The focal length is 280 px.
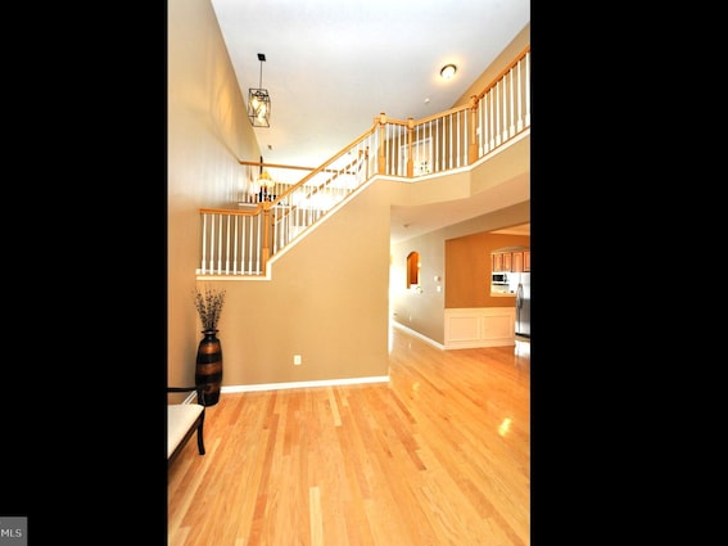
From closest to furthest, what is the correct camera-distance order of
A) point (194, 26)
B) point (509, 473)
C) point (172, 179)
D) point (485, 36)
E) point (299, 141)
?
point (509, 473) < point (172, 179) < point (194, 26) < point (485, 36) < point (299, 141)

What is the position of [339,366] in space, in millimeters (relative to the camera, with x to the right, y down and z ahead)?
(-332, 1263, 3716)

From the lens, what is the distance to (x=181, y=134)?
8.87 feet

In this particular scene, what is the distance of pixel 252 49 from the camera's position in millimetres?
4205

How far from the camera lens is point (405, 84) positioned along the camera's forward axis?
17.1ft

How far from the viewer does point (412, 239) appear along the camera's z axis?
24.1 ft

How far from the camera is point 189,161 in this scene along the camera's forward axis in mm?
2928

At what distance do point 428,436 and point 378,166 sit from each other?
11.3 feet

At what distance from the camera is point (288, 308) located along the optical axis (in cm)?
361

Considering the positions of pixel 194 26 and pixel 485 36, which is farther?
pixel 485 36

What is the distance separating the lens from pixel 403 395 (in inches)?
135

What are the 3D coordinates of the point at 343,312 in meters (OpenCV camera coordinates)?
(-0.28, 0.54, 3.77)

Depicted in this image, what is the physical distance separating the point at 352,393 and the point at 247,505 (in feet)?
5.94

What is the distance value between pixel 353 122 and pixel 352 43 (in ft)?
6.61

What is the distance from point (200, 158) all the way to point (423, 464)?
389 centimetres

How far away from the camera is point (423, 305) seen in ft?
22.1

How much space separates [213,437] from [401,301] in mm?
6127

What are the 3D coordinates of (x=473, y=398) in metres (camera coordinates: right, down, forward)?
(1.30, 1.51, 3.39)

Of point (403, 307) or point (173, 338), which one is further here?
point (403, 307)

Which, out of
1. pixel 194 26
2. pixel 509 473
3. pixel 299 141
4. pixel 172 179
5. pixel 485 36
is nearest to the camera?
pixel 509 473

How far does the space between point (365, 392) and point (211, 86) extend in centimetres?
447

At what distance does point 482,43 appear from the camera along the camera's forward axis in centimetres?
455

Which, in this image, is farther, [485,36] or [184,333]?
[485,36]
